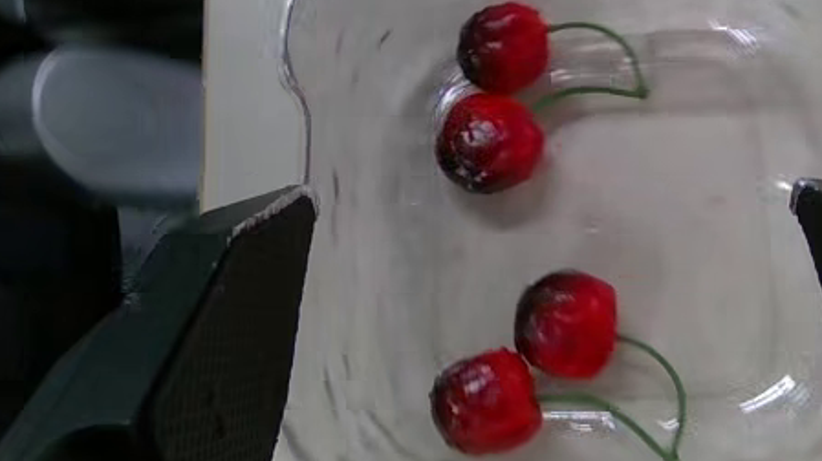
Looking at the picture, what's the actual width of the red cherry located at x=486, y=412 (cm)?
2.9

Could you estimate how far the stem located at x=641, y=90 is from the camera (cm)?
23.7

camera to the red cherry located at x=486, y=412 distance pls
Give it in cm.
19.6

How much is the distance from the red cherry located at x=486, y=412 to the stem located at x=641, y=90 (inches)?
4.4

